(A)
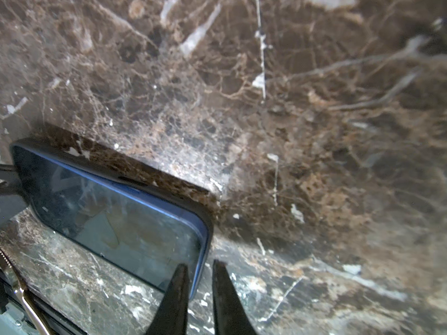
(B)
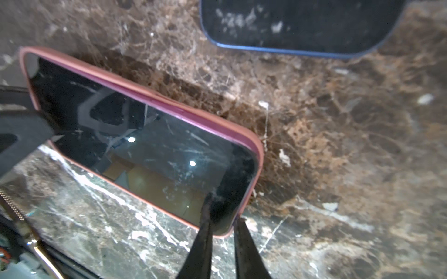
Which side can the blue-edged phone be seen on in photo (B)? Right.
